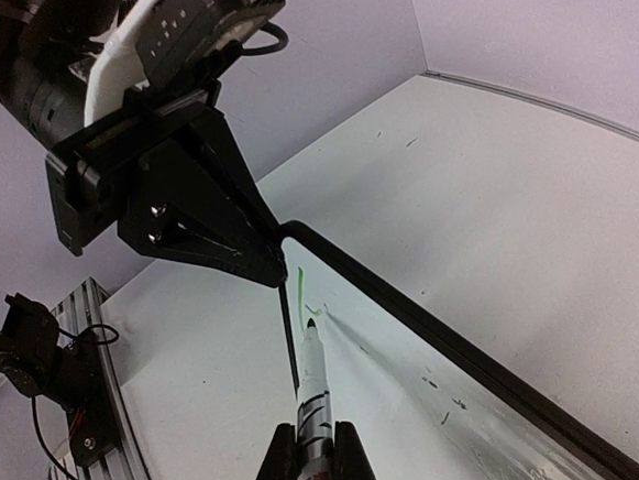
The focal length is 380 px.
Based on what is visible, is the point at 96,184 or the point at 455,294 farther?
the point at 455,294

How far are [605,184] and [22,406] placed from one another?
85.0 centimetres

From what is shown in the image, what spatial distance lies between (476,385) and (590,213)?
1.214ft

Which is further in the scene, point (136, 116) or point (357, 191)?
point (357, 191)

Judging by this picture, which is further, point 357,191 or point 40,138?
point 357,191

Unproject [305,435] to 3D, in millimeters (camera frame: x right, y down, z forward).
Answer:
(-4, 50, 88)

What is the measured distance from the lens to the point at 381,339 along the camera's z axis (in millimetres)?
121

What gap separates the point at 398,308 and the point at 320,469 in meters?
0.050

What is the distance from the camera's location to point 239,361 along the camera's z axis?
1.219 feet

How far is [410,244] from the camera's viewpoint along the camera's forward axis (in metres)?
0.403

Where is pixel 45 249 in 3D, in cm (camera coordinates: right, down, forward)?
(-40.2, 1.2, 45.7)

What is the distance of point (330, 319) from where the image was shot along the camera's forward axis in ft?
0.490

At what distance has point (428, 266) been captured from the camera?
14.78 inches

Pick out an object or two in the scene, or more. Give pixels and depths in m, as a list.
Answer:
- green-tipped marker [310,382]: 0.106 m

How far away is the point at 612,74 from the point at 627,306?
35.8cm

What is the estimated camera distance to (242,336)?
39.3cm

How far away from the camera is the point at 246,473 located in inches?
11.17

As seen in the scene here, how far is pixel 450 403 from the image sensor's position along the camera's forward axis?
101mm
